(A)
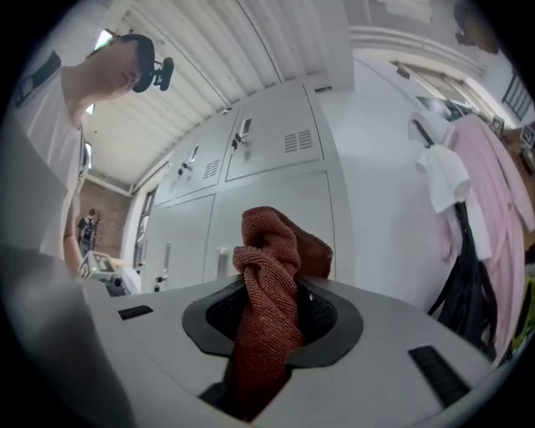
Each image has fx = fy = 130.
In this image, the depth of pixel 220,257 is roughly 25.0 cm.
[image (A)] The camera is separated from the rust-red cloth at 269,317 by 6.1 cm.
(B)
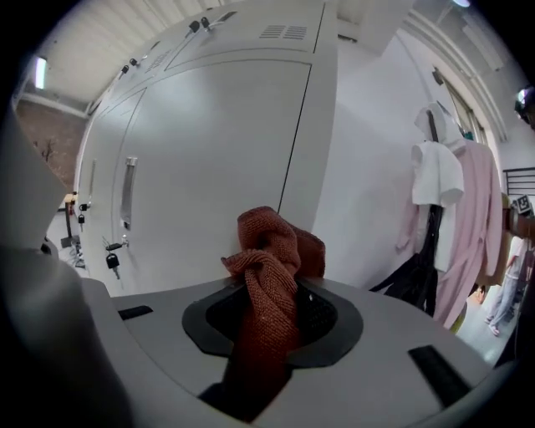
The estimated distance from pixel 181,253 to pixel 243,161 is 10.5 cm.
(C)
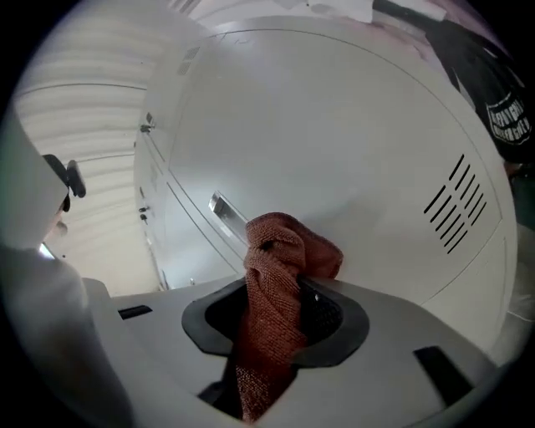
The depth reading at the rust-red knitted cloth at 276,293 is 6.5 cm.
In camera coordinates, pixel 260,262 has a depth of 7.1 cm.
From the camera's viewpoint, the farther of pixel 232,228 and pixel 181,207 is pixel 181,207.
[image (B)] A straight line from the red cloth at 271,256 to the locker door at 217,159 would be 8.7 cm long.
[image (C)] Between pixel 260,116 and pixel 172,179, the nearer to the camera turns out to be pixel 260,116.
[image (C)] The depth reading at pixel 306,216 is 9.4 cm.
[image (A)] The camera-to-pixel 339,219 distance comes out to 18.1 cm.
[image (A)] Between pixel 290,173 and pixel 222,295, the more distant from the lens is pixel 290,173.
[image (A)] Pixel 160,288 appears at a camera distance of 31.6 cm.
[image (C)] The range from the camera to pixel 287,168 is 9.2 cm.
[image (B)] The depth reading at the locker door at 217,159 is 9.6 cm.
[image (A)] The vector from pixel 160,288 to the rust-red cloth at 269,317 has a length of 49.4 cm.
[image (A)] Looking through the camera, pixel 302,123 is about 27.9 cm away.
